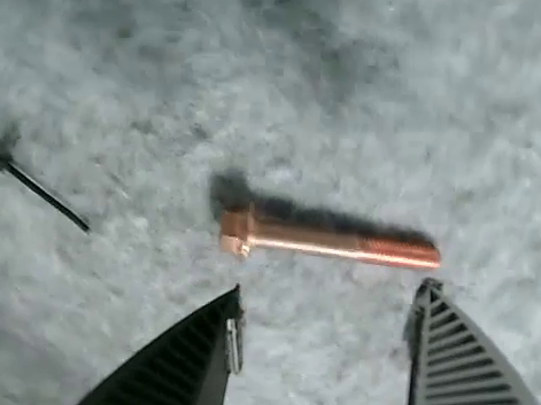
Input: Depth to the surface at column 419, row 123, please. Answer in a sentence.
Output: In camera coordinates, the surface at column 419, row 123 has a depth of 156mm.
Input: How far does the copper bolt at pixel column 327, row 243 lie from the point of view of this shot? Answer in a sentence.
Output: The range from the camera to the copper bolt at pixel column 327, row 243 is 169mm.
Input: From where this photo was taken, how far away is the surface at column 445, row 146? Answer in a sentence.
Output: From the lens, the surface at column 445, row 146 is about 158mm away.
